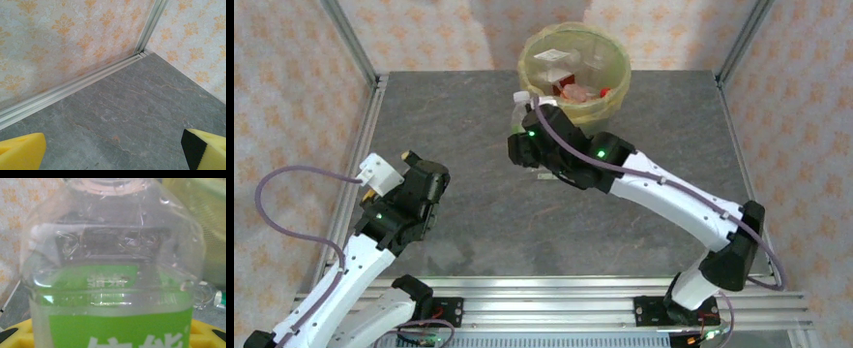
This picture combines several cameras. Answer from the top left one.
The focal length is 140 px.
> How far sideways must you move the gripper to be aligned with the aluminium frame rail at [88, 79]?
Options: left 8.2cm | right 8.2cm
left 8.2cm
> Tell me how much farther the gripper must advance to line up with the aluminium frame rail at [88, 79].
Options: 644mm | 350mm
350mm
